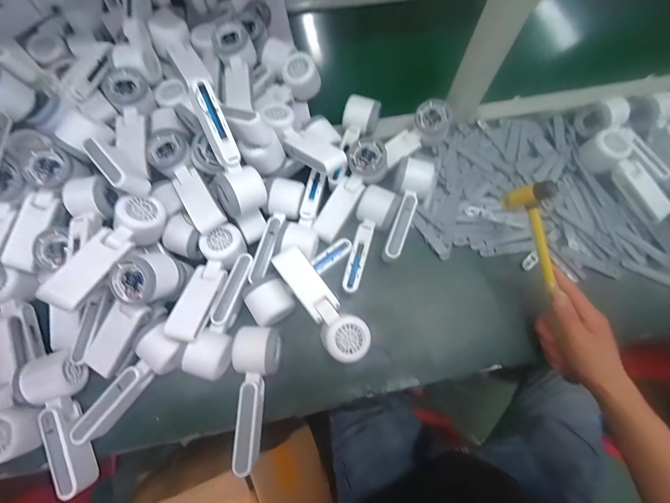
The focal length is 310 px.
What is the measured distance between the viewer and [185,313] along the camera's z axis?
407 millimetres

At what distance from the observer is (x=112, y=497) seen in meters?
0.931

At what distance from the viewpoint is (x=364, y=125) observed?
514 mm

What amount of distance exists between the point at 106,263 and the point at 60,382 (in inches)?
6.72

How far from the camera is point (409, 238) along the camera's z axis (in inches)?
19.53

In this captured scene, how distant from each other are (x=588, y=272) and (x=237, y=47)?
2.146 feet

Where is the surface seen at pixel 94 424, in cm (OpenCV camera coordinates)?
(-29.6, 21.3, 38.7)

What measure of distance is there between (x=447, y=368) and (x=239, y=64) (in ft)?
1.837

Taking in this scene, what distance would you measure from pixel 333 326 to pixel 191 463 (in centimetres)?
46.0

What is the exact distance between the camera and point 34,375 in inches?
14.99

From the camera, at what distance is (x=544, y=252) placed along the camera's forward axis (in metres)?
0.415

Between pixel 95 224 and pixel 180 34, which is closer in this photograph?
pixel 95 224

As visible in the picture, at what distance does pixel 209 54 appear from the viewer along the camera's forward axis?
536 millimetres

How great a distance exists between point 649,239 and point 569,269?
0.494 ft

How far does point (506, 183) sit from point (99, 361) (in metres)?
0.639

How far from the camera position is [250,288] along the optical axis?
0.438 m

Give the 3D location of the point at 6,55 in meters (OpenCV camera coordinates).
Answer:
(-0.436, -0.261, 0.417)

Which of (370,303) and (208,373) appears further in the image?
(370,303)

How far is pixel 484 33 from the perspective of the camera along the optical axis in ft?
1.396

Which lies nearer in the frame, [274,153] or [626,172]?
[274,153]

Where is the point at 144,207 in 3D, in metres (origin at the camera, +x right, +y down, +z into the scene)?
(-0.252, -0.058, 0.415)
